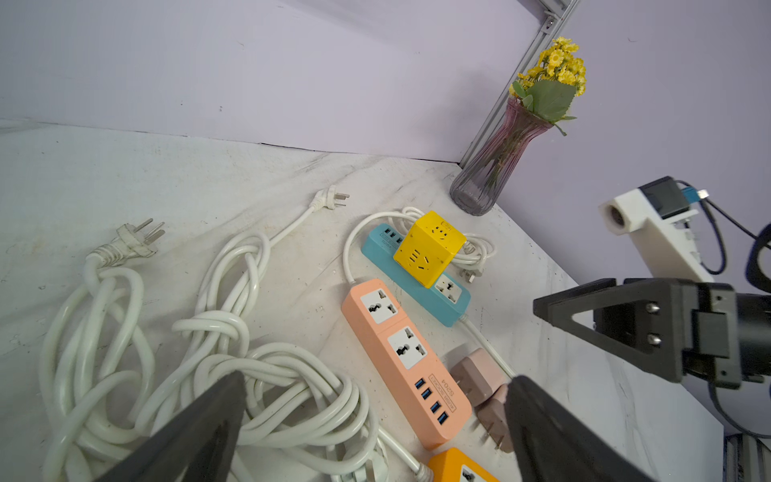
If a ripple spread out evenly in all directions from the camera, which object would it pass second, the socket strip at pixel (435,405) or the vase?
the vase

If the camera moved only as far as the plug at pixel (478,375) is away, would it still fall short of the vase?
yes

